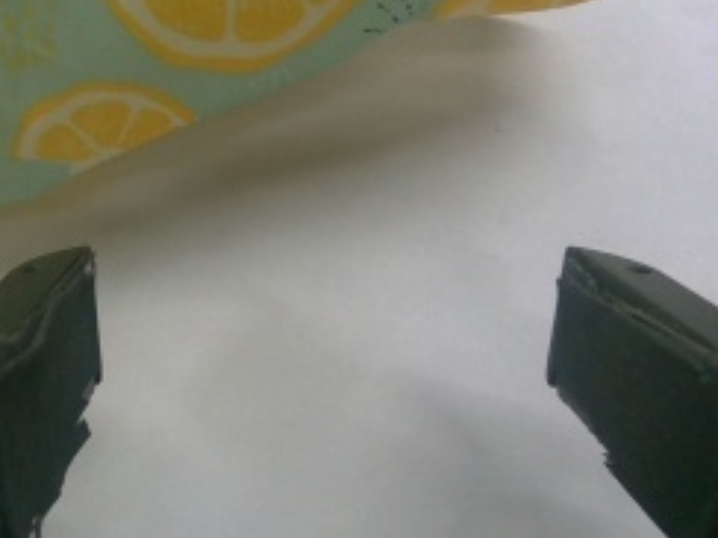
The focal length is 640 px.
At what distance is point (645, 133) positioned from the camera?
0.581ft

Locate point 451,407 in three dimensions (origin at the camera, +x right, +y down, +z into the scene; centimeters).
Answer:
(1.8, 2.8, 13.4)

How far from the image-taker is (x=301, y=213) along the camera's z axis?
0.505 ft

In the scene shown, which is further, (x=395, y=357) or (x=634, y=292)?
(x=395, y=357)

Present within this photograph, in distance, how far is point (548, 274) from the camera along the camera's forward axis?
15.3cm

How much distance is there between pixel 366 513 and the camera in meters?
0.121

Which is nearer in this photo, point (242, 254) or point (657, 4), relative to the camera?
point (242, 254)

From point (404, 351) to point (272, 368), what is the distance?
0.028 meters

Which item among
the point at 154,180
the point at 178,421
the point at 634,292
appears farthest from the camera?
the point at 154,180

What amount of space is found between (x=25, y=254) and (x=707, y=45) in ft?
0.641

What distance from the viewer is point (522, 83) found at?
0.183 metres

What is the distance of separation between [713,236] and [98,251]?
5.72 inches

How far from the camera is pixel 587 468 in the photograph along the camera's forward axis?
131 millimetres

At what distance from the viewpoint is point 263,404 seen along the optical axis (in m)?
0.129

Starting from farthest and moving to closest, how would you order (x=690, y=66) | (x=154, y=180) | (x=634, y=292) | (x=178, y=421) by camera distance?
(x=690, y=66) → (x=154, y=180) → (x=178, y=421) → (x=634, y=292)

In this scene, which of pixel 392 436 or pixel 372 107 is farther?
pixel 372 107

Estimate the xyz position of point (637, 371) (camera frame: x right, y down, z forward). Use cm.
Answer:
(3.4, 1.3, 8.4)

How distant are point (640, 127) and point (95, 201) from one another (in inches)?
5.60

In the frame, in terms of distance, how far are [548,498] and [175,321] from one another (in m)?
0.082

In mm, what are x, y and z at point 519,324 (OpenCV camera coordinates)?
(34, 12, 146)

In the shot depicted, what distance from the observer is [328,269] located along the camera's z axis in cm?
14.7

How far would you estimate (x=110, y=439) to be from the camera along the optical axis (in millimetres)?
122

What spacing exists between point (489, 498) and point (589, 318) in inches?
1.94
